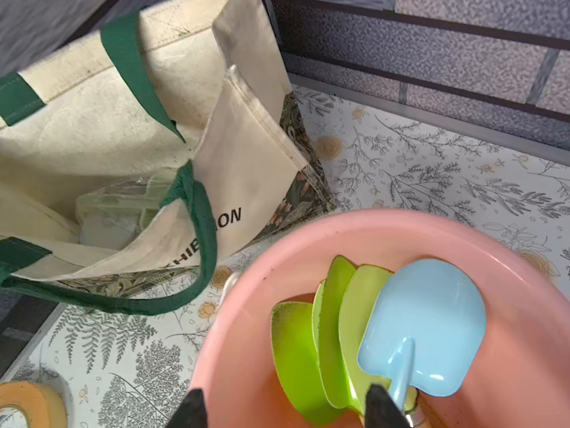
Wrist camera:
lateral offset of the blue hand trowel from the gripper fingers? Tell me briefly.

Should be 89 mm to the right.

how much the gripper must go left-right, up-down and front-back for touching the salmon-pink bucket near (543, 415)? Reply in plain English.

143 mm to the right, 102 mm down and 69 mm forward in the hand's frame.

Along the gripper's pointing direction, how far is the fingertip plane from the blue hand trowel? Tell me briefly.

Approx. 109 mm.

